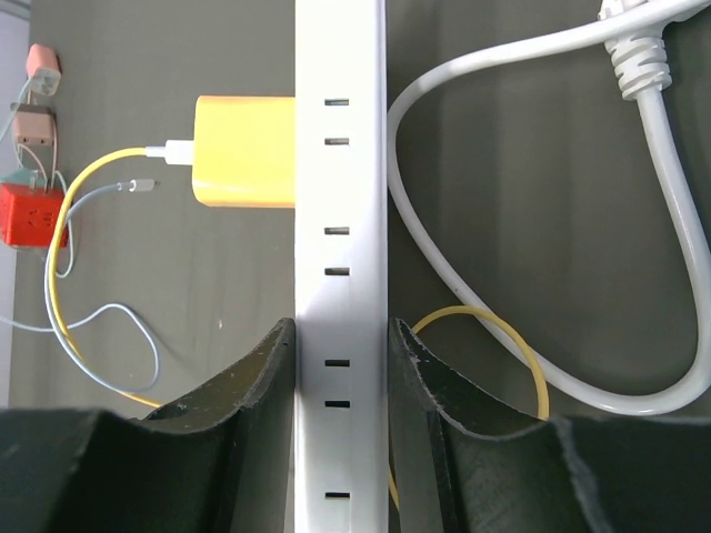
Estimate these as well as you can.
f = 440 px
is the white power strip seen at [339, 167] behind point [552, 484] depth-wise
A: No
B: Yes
B

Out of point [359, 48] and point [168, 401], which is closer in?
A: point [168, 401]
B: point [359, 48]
B

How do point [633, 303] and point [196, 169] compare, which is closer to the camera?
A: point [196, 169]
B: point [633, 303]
B

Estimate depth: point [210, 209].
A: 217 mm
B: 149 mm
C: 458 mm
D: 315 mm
D

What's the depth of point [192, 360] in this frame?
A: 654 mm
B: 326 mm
B

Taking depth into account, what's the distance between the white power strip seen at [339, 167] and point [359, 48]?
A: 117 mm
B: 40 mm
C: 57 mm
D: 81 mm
B

